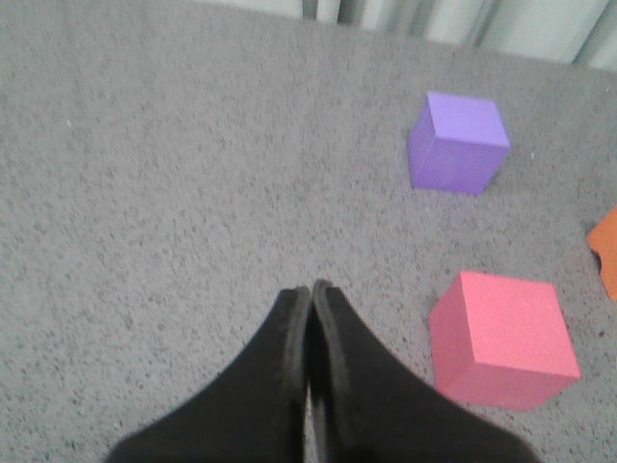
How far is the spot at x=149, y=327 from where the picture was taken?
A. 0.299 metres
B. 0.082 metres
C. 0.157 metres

A

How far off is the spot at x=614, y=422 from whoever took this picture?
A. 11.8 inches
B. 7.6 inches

A

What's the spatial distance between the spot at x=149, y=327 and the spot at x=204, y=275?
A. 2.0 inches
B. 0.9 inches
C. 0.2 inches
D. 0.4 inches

A

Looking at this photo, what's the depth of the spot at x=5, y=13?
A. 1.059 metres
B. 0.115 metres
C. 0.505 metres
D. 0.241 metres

C

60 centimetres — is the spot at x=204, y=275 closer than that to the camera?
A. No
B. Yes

B

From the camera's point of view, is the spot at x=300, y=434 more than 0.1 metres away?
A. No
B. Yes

A

